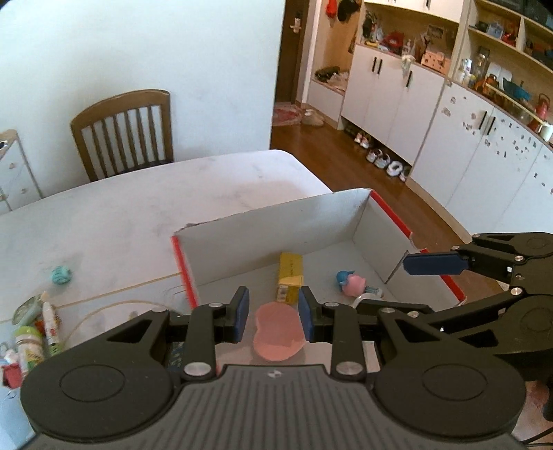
Query: To centre the teal ball in the shot, which way should the camera pan, right or left?
A. left B. right
Result: A
Query: Sliding the teal ball away from the pink toy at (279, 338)? Push it left or right, as the camera sees it?
A. right B. left
Result: B
